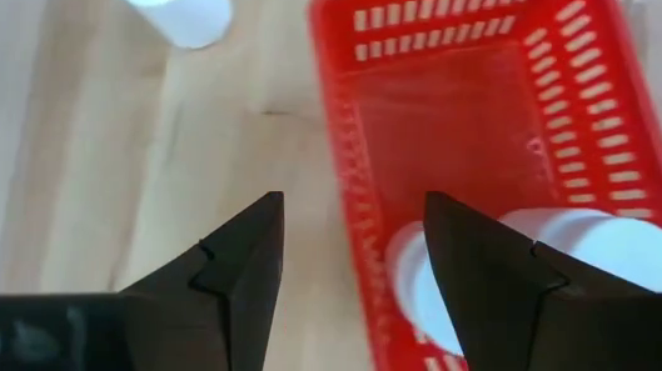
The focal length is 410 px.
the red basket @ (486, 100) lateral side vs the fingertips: right
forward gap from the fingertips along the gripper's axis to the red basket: 10.0 centimeters
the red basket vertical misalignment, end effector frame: up by 0.6 centimeters
